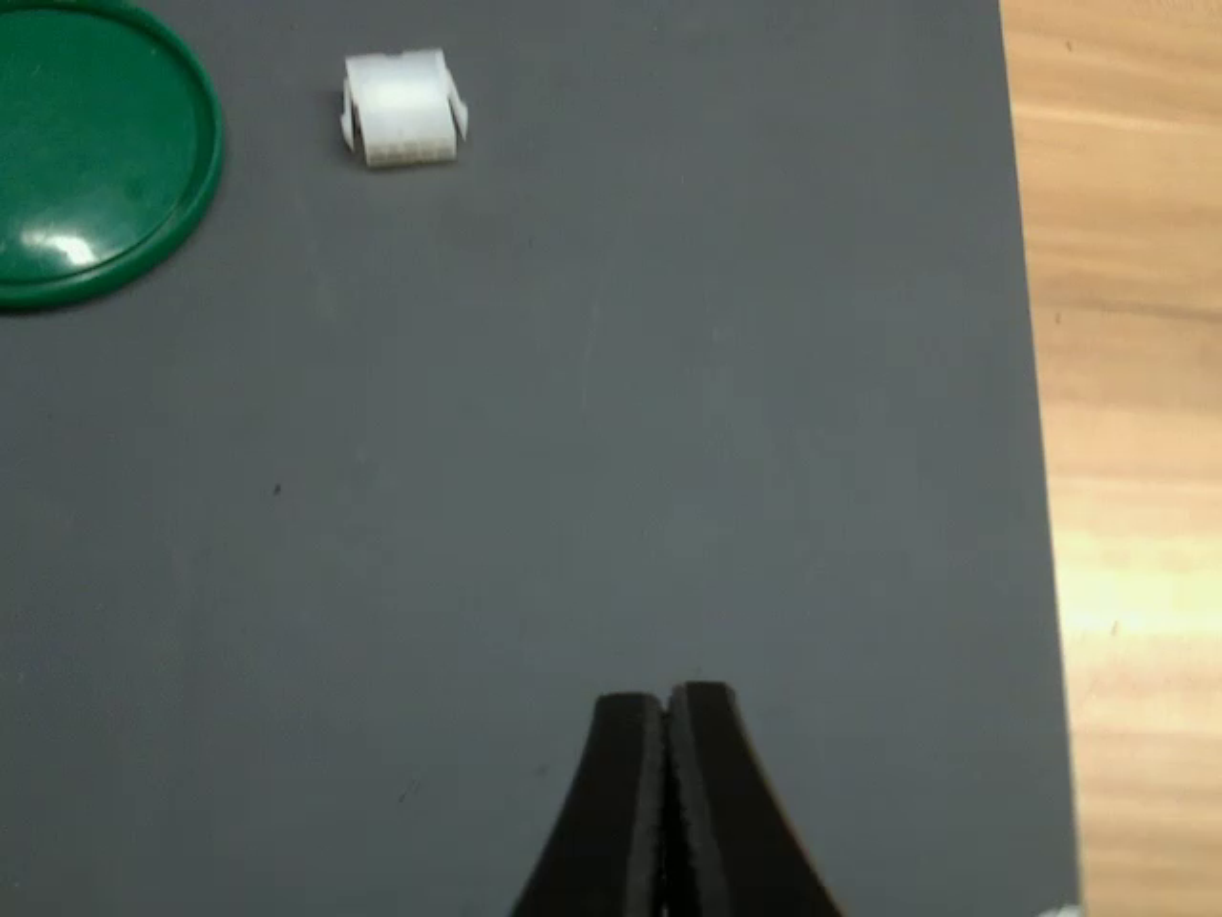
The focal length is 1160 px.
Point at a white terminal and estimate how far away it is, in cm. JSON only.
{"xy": [405, 113], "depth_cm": 28.7}
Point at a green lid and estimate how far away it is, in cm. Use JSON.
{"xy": [111, 144], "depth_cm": 28.1}
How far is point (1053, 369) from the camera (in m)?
0.30
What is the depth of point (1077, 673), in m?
0.27
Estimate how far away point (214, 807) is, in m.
0.24
